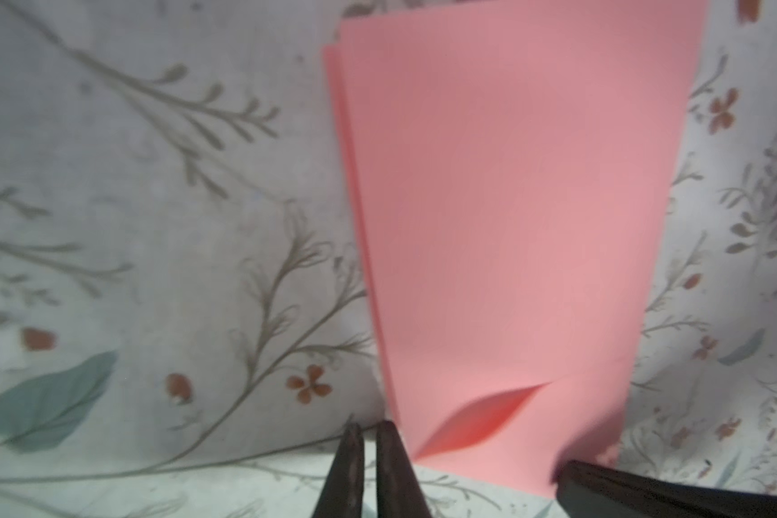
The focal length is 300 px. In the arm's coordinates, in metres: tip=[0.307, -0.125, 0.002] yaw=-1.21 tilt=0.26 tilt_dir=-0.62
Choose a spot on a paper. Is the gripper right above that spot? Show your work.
Paper: at (507, 109)
Going straight down, the gripper lands at: (368, 433)
Error right in the picture ~ 0.035 m
Error up in the picture ~ 0.089 m
Picture right, in the arm's axes = (cos(yaw), sin(yaw)) = (cos(-1.21), sin(-1.21)) = (0.353, -0.936)
Picture up, in the arm's axes = (-sin(yaw), cos(yaw)) = (0.936, 0.353)
Move = error right * picture right + error up * picture up = 0.035 * (0.353, -0.936) + 0.089 * (0.936, 0.353) = (0.096, -0.001) m
Target = tip + move = (0.307, -0.125) + (0.096, -0.001) = (0.403, -0.126) m
Distance to move = sqrt(0.096**2 + (-0.001)**2) = 0.096 m
Lined up (within 0.02 m)? 0.096 >= 0.02, so no
